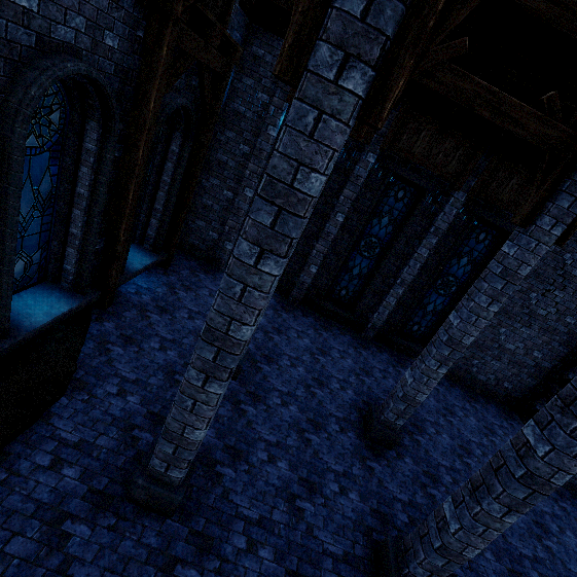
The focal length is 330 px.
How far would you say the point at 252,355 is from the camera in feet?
27.9

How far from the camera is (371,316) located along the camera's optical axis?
38.8 feet

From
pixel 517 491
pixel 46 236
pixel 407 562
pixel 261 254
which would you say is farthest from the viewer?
pixel 46 236

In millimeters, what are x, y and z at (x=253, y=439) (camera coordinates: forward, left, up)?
(6335, 669, -2924)

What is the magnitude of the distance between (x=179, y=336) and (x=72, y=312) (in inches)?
88.4

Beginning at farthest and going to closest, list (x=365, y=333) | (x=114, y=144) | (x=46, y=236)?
1. (x=365, y=333)
2. (x=46, y=236)
3. (x=114, y=144)

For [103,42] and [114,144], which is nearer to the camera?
[103,42]

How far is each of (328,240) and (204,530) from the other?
835cm

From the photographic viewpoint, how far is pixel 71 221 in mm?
6132

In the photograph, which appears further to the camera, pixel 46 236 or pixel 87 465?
pixel 46 236

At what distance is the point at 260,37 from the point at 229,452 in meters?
10.3

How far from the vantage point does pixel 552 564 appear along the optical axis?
672 centimetres

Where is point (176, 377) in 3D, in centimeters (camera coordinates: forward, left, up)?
(685, 231, -185)

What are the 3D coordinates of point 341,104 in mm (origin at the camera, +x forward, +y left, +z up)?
(2532, -412, 1408)

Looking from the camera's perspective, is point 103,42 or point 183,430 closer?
point 183,430

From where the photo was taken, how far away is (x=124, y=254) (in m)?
7.79

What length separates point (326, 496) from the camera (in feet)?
19.5

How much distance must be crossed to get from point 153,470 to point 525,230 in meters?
6.97

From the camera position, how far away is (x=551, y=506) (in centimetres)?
832

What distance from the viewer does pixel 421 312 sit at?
466 inches

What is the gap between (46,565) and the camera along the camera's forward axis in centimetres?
378

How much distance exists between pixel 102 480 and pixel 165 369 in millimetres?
2434

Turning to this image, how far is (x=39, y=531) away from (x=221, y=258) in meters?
8.65
